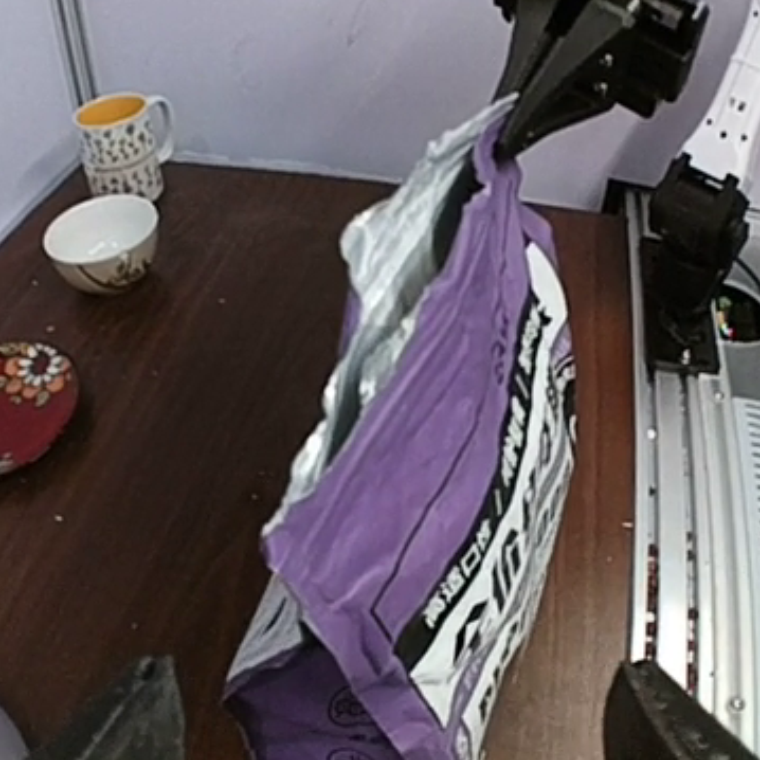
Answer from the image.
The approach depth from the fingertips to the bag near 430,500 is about 8 centimeters.
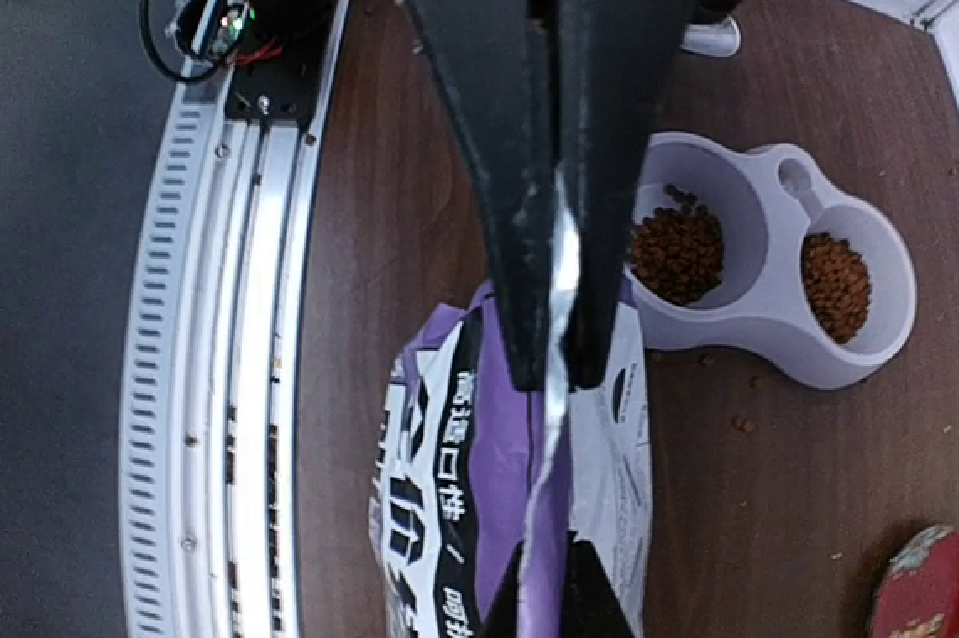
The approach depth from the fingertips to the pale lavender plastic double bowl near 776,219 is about 31 centimeters.
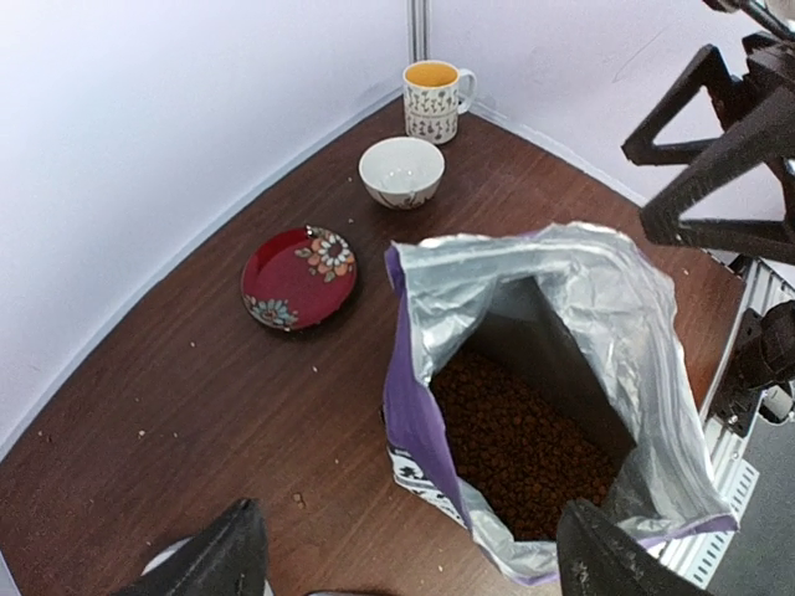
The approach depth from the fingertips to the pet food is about 22 centimeters.
